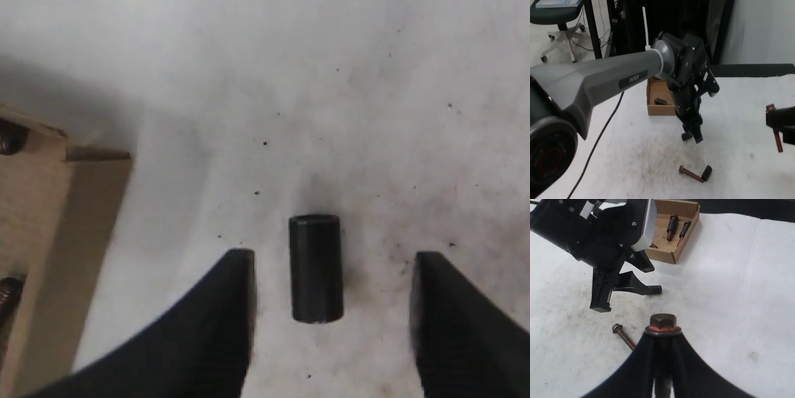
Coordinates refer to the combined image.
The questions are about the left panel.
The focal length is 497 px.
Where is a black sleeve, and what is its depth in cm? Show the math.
Location: (315, 269)
Opposite edges: (313, 214), (318, 322)
Apparent span = √((318 − 313)² + (322 − 214)²) = 108 px
True span ≈ 3.5 cm
Depth = focal length × true span / apparent span = 497 × 3.5 / 108 = 16.1 cm
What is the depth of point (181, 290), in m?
0.185
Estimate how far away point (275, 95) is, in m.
0.182
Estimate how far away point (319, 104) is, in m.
0.181
